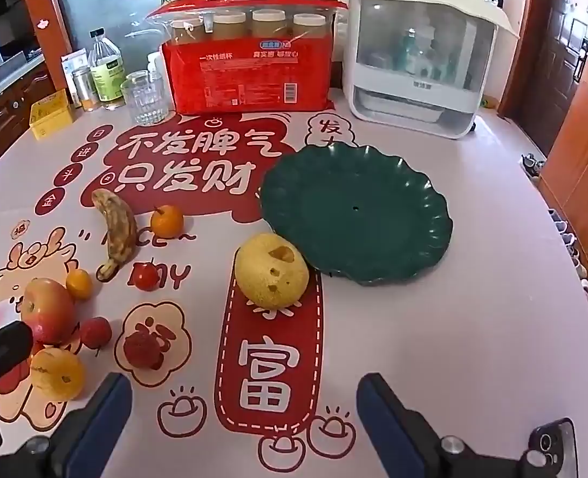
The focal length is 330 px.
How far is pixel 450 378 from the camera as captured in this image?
0.913 ft

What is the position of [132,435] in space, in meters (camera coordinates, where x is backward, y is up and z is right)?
(-0.223, -0.168, -0.136)

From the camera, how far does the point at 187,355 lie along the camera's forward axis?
0.280 meters

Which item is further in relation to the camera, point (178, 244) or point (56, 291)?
point (178, 244)

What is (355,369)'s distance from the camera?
0.927 ft

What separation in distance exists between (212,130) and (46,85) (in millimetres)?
1645

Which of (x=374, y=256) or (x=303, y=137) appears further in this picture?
(x=303, y=137)

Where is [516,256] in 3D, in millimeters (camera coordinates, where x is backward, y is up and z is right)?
(-392, -11, 319)

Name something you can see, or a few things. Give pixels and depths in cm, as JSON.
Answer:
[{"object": "large yellow pear", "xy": [272, 269], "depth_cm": 28.1}, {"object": "dark green scalloped plastic plate", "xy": [356, 216], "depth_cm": 39.9}]

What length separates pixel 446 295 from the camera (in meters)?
0.342

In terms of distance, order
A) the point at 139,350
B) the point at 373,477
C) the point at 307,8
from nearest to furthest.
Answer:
1. the point at 373,477
2. the point at 139,350
3. the point at 307,8

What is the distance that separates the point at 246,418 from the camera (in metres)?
0.246

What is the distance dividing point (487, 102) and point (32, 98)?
2.022 metres

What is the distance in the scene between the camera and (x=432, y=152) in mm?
538

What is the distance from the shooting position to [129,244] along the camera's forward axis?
34.2 cm

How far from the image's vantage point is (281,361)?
0.283 meters

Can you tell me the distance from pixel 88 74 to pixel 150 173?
0.388 m

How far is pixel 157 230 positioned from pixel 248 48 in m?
0.345
